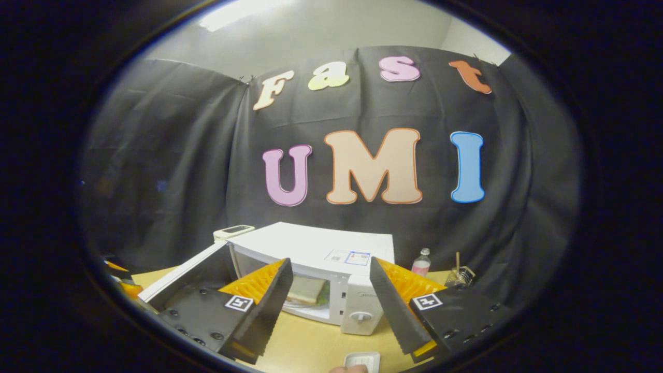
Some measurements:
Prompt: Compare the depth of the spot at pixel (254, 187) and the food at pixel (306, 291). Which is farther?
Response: The spot at pixel (254, 187) is the farther one.

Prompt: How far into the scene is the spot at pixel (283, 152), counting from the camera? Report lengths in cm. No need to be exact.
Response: It's roughly 76 centimeters from the lens.

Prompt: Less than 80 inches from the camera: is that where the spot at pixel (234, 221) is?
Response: yes

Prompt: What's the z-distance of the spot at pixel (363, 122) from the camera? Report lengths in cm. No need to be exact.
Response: Depth: 62 centimeters.

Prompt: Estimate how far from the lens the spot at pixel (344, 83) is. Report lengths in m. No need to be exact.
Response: Somewhere near 0.65 meters.

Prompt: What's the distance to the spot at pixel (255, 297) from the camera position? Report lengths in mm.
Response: Roughly 75 millimeters from the viewpoint.

